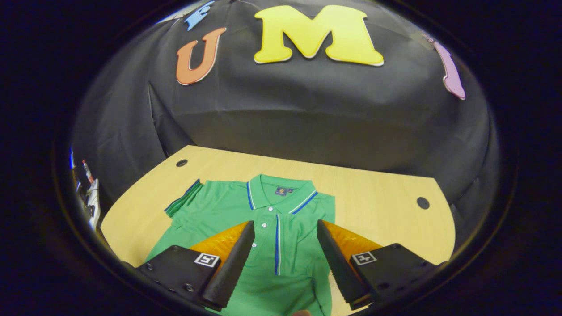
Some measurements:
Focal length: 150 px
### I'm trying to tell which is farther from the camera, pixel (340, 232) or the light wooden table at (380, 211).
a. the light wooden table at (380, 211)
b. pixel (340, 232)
a. the light wooden table at (380, 211)

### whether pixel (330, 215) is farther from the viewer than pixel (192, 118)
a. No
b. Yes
a. No

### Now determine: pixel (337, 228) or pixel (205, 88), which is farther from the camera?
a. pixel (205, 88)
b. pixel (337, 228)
a. pixel (205, 88)

